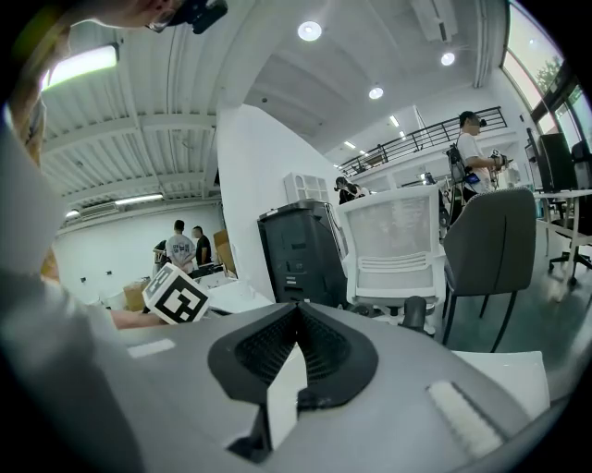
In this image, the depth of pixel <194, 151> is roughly 193.2cm.
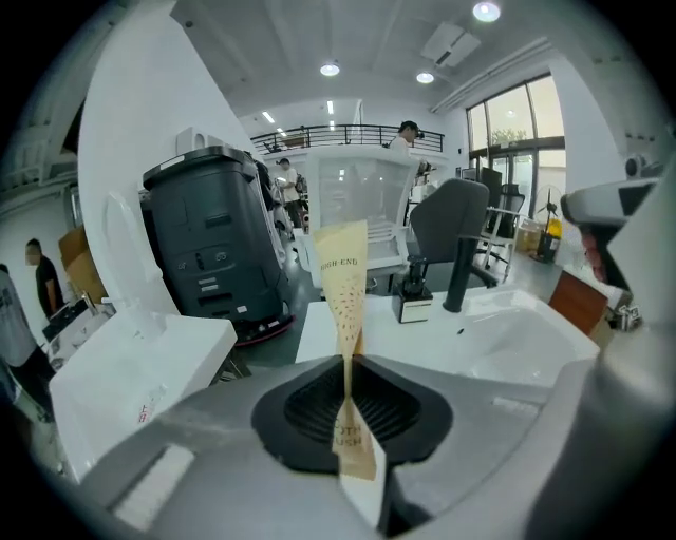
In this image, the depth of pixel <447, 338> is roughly 26.7cm.
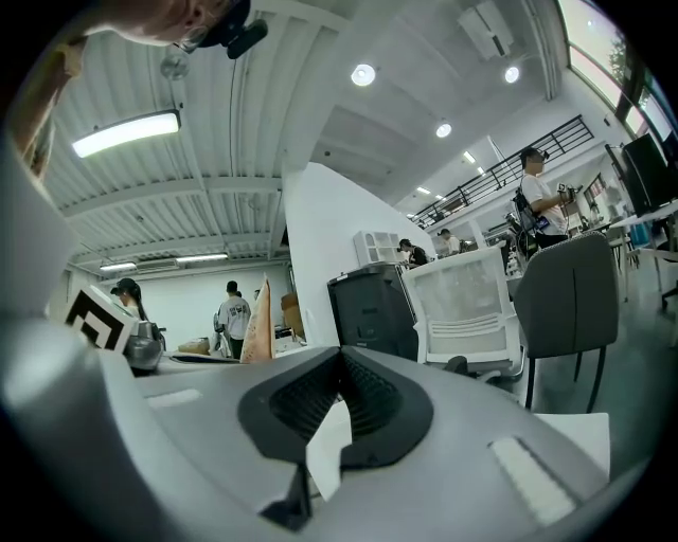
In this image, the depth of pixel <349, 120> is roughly 360.1cm.
